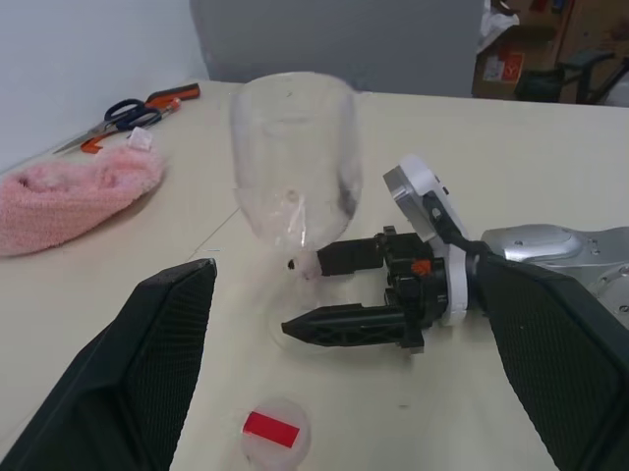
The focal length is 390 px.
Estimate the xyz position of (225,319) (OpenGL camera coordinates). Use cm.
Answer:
(-6.6, -6.1, -28.9)

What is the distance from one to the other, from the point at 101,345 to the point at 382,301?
24.2 cm

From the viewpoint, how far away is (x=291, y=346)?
0.869 feet

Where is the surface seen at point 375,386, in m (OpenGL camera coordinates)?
(0.038, -0.092, -0.237)

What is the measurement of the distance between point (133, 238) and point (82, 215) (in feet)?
0.163

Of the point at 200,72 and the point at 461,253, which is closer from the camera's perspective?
the point at 461,253

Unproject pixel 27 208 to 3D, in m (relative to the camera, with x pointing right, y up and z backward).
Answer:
(-0.247, 0.026, -0.327)

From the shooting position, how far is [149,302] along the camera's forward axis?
7.1 centimetres

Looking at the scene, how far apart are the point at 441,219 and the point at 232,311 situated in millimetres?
172

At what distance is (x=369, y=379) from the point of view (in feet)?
0.791

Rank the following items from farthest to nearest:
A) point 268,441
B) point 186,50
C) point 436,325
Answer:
point 186,50
point 436,325
point 268,441

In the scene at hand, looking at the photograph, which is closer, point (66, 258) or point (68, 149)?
point (66, 258)

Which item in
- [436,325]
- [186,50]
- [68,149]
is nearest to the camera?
[436,325]

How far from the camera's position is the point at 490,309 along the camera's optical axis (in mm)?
95

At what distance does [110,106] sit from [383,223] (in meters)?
0.535

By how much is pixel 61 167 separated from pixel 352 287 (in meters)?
0.341

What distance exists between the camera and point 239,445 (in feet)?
0.714

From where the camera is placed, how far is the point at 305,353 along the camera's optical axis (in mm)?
260

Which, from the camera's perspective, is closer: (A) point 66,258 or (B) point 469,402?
(B) point 469,402

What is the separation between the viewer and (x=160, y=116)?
625mm

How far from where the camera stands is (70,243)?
380 mm

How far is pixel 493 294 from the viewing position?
9.3 centimetres
